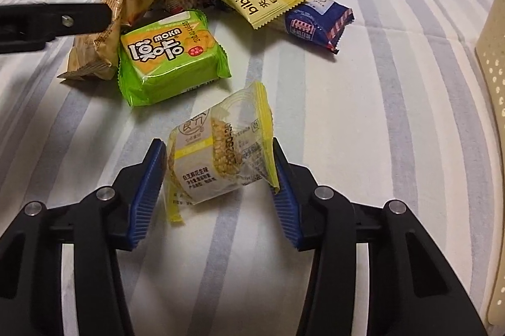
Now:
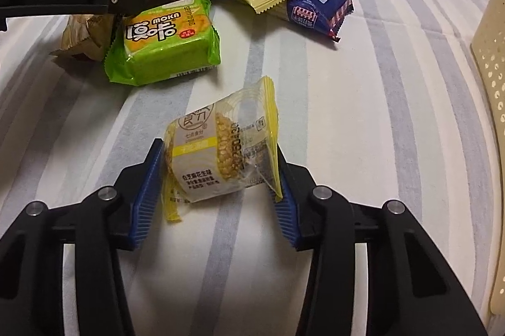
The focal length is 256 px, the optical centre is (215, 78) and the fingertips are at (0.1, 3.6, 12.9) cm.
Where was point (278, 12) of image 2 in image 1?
[277, 25]
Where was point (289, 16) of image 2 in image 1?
[288, 29]
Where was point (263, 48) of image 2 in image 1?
[262, 62]
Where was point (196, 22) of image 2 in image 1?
[201, 38]
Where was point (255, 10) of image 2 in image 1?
[252, 25]
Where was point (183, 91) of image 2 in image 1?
[187, 106]
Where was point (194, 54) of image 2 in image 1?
[205, 71]
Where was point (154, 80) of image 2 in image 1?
[165, 98]
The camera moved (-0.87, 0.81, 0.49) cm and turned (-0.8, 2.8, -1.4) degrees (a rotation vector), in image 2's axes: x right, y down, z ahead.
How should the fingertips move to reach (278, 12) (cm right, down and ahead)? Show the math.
Match in image 1: (277, 25)
Lens distortion: small
Without the rotation = (277, 25) rotated by (0.8, -2.8, 1.4) degrees = (265, 23)
Parallax in x = 265 - 278 = -13 px
Pixels from centre = 265 - 215 = 50 px
Depth = (focal length · move right - pixels from centre · move ahead) / parallax = (256 · (-0.87) - 50 · 0.49) / (-13) = (-222.72 - 24.5) / (-13) = -247.22 / (-13) = 19.0 cm
Right of the camera ≈ 4.9 cm
Down from the camera ≈ -5.2 cm
From the fingertips = (right, down, depth) - fingertips = (4.9, -5.2, 19.0) - (0.1, 3.6, 12.9) = (4.8, -8.8, 6.1) cm
Between the fingers? no
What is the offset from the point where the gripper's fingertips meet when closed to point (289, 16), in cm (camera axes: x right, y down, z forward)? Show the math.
Match in image 1: (288, 29)
Lens distortion: too large to triangulate
Depth by eye ≈ 18.0 cm
Right of the camera ≈ 5.5 cm
Down from the camera ≈ -4.6 cm
From the fingertips = (right, down, depth) - fingertips = (5.5, -4.6, 18.0) - (0.1, 3.6, 12.9) = (5.4, -8.2, 5.1) cm
Between the fingers? no
